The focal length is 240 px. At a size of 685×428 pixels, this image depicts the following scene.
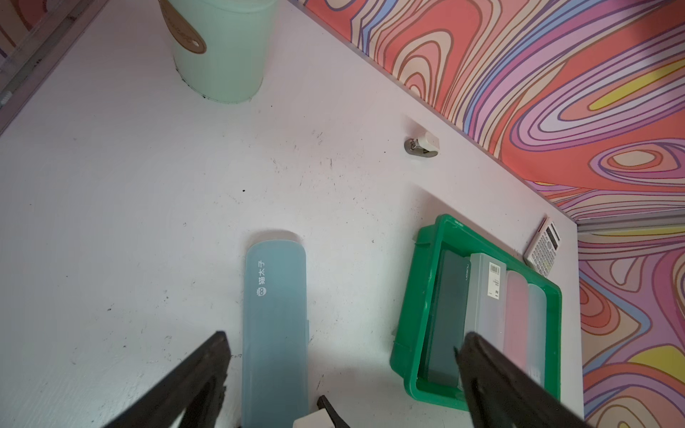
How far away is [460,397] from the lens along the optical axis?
349 millimetres

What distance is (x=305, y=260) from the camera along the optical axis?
13.02 inches

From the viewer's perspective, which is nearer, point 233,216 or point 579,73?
point 233,216

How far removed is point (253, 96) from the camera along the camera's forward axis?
1.098 ft

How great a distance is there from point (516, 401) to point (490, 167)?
0.611 metres

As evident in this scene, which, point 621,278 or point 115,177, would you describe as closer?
point 115,177

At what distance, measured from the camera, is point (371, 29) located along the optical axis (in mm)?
425

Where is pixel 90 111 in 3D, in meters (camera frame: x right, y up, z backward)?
(-0.267, 0.097, -0.252)

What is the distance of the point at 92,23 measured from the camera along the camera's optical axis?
0.265 m

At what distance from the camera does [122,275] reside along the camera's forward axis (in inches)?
9.55

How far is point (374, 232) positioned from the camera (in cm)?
39.0

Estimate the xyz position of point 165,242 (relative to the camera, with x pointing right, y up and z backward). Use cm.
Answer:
(-19.6, -3.3, -26.3)

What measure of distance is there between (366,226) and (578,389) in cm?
70.3

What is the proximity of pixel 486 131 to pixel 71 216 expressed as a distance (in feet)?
2.310

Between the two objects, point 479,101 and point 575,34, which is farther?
point 479,101

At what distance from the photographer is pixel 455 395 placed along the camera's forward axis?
350mm

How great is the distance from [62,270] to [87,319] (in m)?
0.049
